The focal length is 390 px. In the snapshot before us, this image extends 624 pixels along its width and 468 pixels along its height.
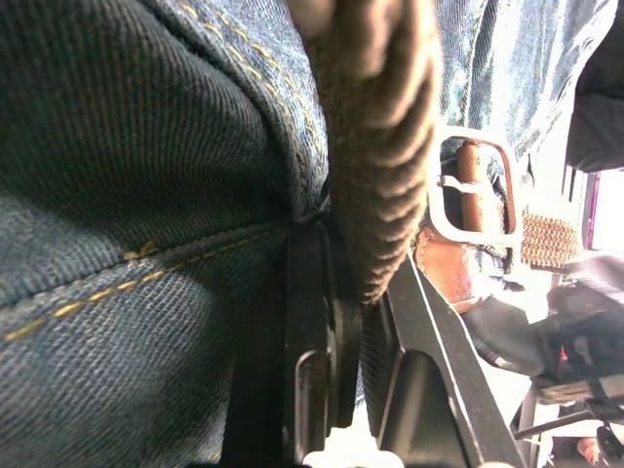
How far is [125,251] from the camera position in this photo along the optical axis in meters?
0.07

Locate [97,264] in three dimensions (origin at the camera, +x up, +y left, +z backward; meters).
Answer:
(-0.005, 0.035, -0.062)

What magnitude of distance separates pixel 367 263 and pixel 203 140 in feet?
0.12

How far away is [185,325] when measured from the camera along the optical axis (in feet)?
0.23

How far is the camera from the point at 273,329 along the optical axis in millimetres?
61

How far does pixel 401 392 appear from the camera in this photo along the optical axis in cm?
6.0

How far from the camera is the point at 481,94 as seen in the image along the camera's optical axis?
0.565 feet

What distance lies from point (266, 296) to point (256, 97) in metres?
0.04

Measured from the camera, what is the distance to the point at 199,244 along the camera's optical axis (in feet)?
0.24

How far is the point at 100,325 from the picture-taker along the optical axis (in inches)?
2.43

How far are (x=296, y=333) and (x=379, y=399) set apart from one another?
2.0 centimetres

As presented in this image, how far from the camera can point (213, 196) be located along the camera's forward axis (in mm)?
76

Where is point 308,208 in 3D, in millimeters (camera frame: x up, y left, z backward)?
(6, 0, -93)

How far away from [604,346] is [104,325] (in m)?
0.20

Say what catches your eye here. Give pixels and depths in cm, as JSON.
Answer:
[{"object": "braided strap", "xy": [379, 195], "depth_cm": 5.5}]
